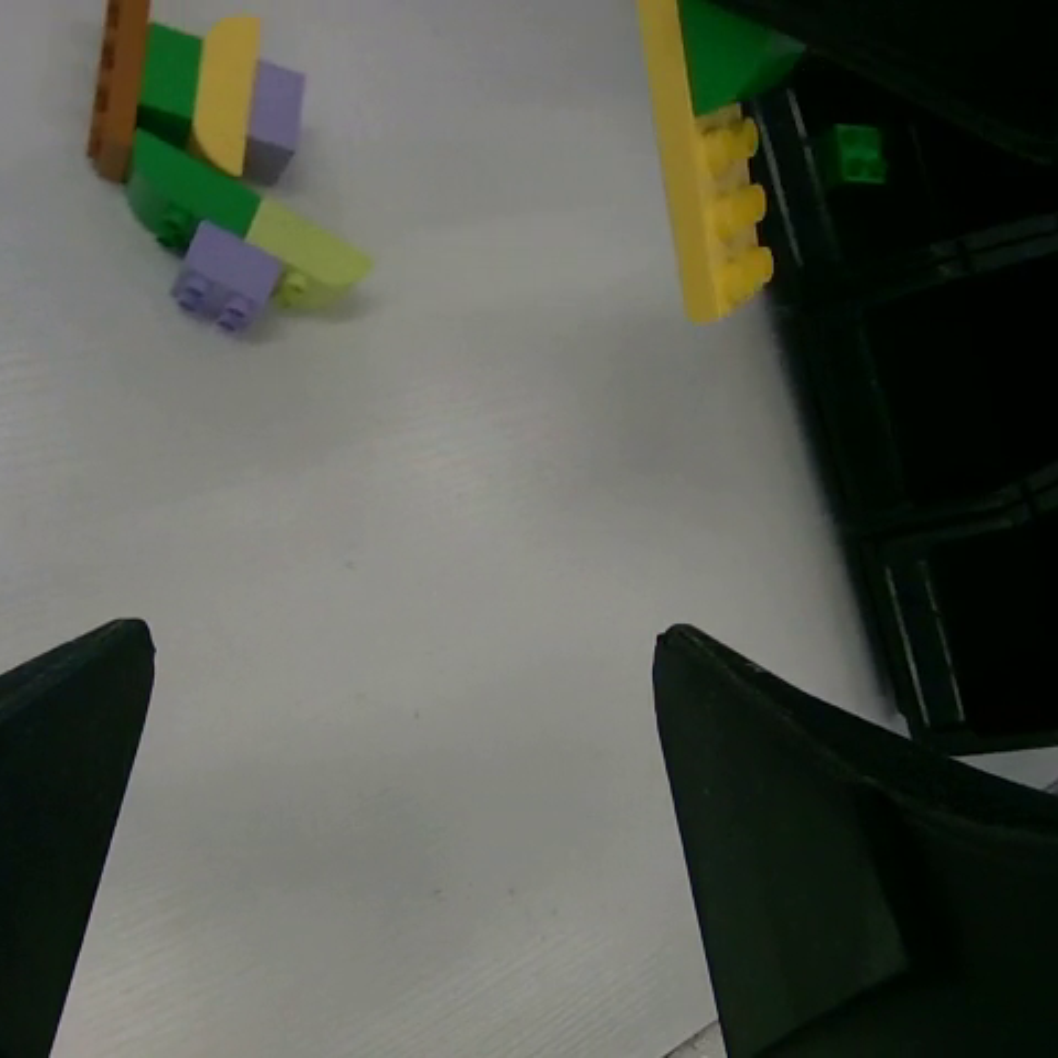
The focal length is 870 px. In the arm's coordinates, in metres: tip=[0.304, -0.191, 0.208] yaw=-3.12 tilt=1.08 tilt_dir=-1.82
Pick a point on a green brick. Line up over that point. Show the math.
Green brick: pixel (175, 54)
Spot straight below the gripper: (189, 650)
Offset right in the picture ≈ -0.022 m
Offset up in the picture ≈ 0.208 m
Picture right, in the arm's axes = (cos(yaw), sin(yaw)) = (cos(-3.12), sin(-3.12)) = (-1.000, -0.022)
Picture up, in the arm's axes = (-sin(yaw), cos(yaw)) = (0.022, -1.000)
Move = offset right × picture right + offset up × picture up = -0.022 × (-1.000, -0.022) + 0.208 × (0.022, -1.000) = (0.027, -0.208) m
Target = tip + move = (0.304, -0.191) + (0.027, -0.208) = (0.331, -0.399) m
Length of the move = √(0.027² + (-0.208)²) = 0.210 m
Lined up before moving (within 0.02 m)? 0.210 ≥ 0.02, so no
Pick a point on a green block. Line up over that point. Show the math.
Green block: pixel (179, 192)
Spot straight below the gripper: (189, 650)
Offset right in the picture ≈ -0.018 m
Offset up in the picture ≈ 0.157 m
Picture right, in the arm's axes = (cos(yaw), sin(yaw)) = (cos(-3.12), sin(-3.12)) = (-1.000, -0.022)
Picture up, in the arm's axes = (-sin(yaw), cos(yaw)) = (0.022, -1.000)
Move = offset right × picture right + offset up × picture up = -0.018 × (-1.000, -0.022) + 0.157 × (0.022, -1.000) = (0.021, -0.157) m
Target = tip + move = (0.304, -0.191) + (0.021, -0.157) = (0.325, -0.348) m
Length of the move = √(0.021² + (-0.157)²) = 0.158 m
Lined up before moving (within 0.02 m)? 0.158 ≥ 0.02, so no
